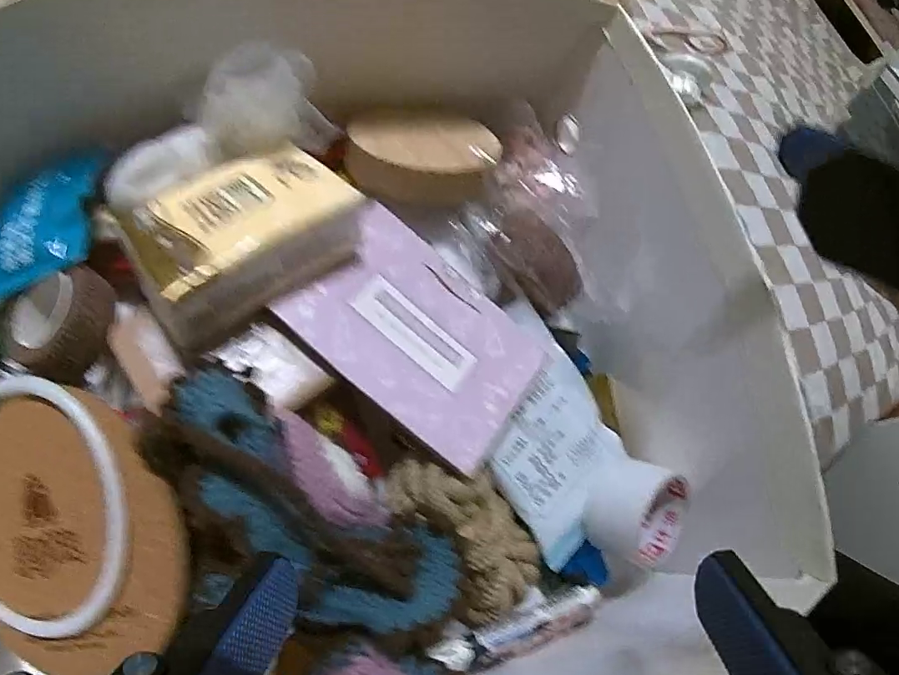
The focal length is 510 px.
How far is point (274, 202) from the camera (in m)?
0.144
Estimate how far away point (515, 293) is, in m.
0.214
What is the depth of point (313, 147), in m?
0.166
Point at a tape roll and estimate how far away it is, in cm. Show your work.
Pixel: (638, 504)
Edges: (621, 557), (649, 463)
Size in the image = sqrt((649 - 621)^2 + (557 - 463)^2) = 98 px
Actual size: about 4.2 cm
Distance = focal length * actual size / size in the image = 510 * 4.2 / 98 = 21.9 cm
